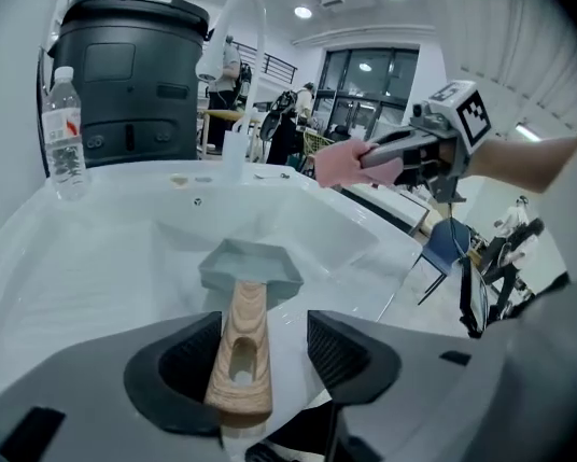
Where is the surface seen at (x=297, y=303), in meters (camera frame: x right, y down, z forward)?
(0.010, 0.074, 0.159)

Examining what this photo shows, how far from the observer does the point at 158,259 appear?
0.202 metres

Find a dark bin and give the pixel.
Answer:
(137,78)

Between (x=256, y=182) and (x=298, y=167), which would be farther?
(x=298, y=167)

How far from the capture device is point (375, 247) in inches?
12.25

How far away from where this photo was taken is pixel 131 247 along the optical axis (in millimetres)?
177

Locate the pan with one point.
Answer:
[251, 266]

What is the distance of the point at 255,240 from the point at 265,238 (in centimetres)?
3.1

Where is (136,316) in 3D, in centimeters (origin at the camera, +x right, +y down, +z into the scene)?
(-14.8, 8.6, 10.8)

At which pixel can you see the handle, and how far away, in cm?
(241, 346), 8.2 cm

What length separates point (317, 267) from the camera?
41.4 centimetres

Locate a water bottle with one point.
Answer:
(65, 130)

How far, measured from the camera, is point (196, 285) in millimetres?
264

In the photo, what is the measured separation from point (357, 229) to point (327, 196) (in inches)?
5.35

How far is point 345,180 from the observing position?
0.218 metres

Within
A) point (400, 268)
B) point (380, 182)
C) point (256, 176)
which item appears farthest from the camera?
point (256, 176)

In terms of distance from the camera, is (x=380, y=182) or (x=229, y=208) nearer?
(x=380, y=182)

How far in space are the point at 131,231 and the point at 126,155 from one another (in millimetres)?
395

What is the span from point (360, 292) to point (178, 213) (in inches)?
14.07

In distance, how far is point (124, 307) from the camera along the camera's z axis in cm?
10.7

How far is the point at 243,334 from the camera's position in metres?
0.084
